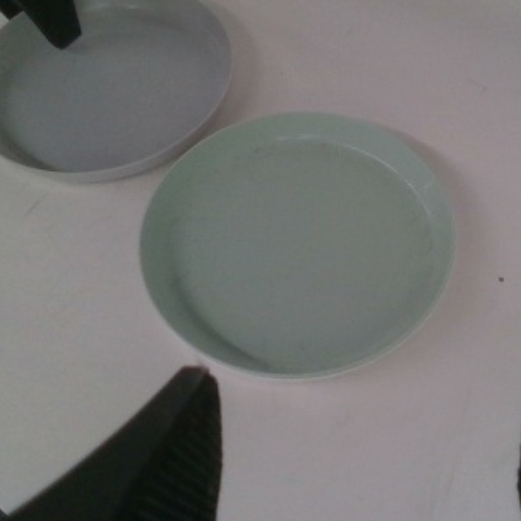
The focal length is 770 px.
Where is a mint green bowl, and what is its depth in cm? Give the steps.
Pixel: (300, 235)
Endpoints: (141, 245), (453, 245)
Span in pixels = 453 - 141 = 312 px
Actual span ~ 18.2 cm
Depth = focal length * actual span / span in pixels = 770 * 18.2 / 312 = 44.9 cm
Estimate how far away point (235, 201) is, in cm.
48.4
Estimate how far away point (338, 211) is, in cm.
47.6
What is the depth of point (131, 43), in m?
0.575
